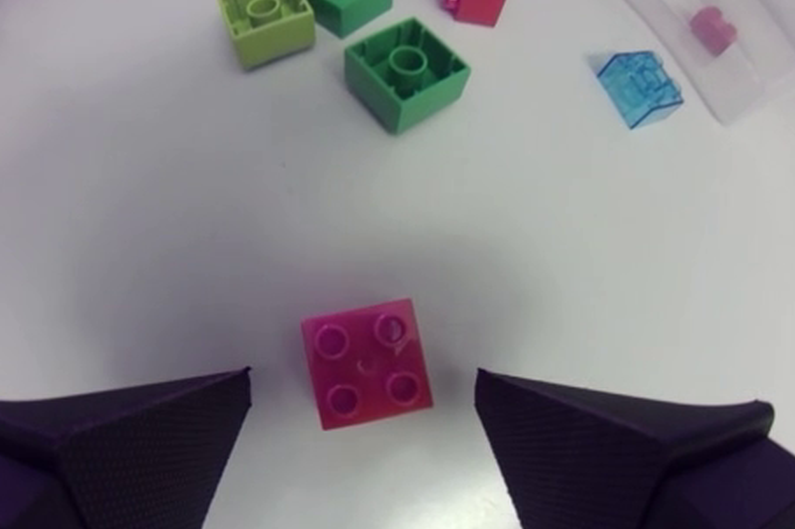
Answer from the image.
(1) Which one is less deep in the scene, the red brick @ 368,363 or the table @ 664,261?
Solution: The red brick
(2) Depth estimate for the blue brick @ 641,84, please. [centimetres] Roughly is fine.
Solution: Approx. 13 cm
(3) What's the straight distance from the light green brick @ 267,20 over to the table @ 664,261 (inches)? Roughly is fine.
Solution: Approx. 7 in
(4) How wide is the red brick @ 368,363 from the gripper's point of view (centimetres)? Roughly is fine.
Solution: Approx. 3 cm
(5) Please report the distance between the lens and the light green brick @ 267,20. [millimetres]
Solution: Approx. 127 mm
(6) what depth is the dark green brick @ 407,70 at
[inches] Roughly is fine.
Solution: Approx. 5 in
